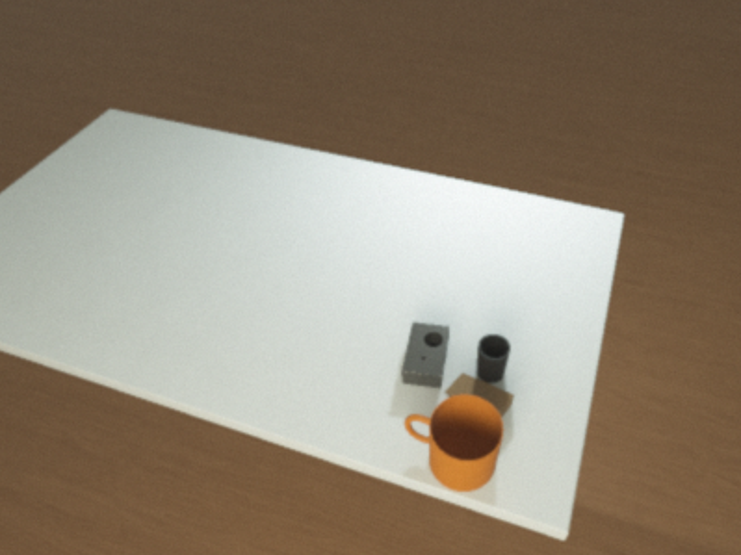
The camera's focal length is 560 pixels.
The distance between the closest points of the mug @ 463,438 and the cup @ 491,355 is 8 centimeters.
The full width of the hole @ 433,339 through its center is 3 centimeters.
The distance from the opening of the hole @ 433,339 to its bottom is 3 centimeters.
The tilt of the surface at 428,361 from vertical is 90°.
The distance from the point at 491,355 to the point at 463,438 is 15 centimeters.
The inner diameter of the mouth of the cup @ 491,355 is 4 centimeters.
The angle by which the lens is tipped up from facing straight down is 44°.
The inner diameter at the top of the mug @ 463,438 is 9 centimeters.
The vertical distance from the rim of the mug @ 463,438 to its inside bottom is 9 centimeters.
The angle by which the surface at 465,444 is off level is 0°.
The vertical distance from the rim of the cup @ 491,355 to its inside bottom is 6 centimeters.
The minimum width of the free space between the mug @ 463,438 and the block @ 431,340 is 7 centimeters.
